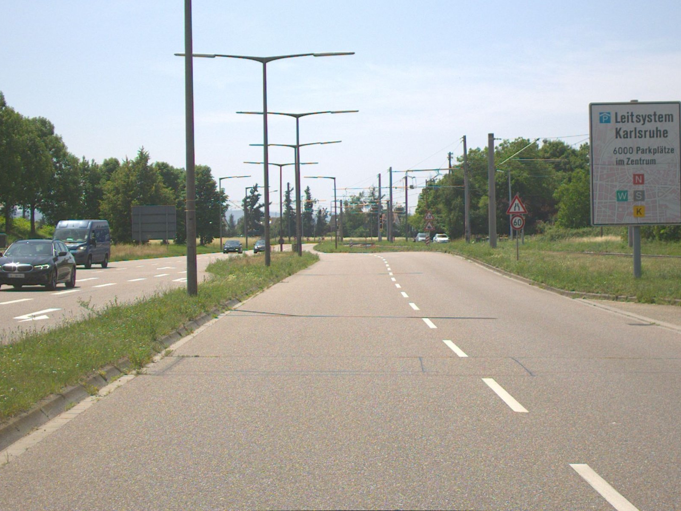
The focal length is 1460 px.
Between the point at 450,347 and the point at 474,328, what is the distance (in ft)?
13.8

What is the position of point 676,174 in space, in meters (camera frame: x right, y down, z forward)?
(8.77, -2.09, 37.95)

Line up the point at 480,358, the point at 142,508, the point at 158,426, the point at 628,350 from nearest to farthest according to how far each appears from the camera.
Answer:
1. the point at 142,508
2. the point at 158,426
3. the point at 480,358
4. the point at 628,350

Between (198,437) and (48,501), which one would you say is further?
(198,437)

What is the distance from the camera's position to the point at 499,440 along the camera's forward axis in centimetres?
1104

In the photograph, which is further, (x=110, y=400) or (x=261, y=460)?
(x=110, y=400)

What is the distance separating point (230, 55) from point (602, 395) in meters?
47.1

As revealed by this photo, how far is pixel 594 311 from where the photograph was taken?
3041 cm

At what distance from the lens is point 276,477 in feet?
30.7

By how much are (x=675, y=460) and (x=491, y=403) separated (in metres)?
3.53

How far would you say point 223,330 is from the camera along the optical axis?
935 inches

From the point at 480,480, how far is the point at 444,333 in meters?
14.3

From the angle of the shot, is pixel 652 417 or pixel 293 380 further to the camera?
pixel 293 380

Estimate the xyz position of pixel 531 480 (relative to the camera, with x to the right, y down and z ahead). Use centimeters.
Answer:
(122, 142, 926)

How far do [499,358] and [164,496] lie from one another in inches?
417

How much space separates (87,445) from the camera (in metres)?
10.7

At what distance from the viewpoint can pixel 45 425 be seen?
38.1ft

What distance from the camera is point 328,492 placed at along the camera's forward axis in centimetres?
879

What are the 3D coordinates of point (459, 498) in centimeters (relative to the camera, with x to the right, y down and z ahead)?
(70, 142, 860)

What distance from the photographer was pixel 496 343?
21163mm

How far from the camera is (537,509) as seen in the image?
27.3 ft

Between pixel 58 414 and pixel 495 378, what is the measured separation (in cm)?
558

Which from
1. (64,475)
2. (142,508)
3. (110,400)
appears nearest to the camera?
(142,508)
